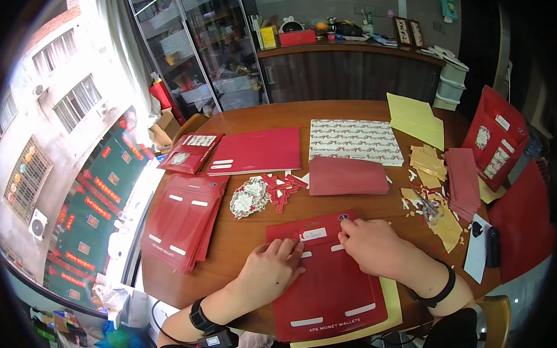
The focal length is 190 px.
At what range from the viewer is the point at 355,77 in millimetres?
1070

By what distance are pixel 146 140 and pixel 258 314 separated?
5.356 ft

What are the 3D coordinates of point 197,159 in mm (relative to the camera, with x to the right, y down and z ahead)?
(-260, -50, 557)

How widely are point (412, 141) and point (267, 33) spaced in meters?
1.076

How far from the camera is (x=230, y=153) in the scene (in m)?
0.540

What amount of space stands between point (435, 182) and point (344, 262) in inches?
12.79

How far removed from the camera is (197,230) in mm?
392

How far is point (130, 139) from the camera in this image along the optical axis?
602.6 cm

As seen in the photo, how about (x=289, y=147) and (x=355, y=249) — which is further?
(x=289, y=147)

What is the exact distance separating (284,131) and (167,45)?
1.364 meters

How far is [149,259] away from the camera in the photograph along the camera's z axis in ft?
1.186

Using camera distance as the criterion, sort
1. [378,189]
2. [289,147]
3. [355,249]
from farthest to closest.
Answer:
[289,147]
[378,189]
[355,249]

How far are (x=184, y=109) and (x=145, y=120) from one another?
548 millimetres

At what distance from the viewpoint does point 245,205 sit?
429mm

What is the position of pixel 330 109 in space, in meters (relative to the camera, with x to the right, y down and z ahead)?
(0.184, -0.228, 0.615)

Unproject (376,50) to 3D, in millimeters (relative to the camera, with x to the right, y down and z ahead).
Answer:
(625, -795, 873)

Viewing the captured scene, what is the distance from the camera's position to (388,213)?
35.2cm

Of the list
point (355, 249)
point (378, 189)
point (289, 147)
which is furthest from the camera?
point (289, 147)

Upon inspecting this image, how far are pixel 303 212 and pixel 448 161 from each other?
17.66 inches

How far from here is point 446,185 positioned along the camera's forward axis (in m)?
0.345

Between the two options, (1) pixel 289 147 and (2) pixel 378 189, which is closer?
(2) pixel 378 189

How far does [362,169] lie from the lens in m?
0.419

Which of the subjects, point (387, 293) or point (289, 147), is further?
point (289, 147)
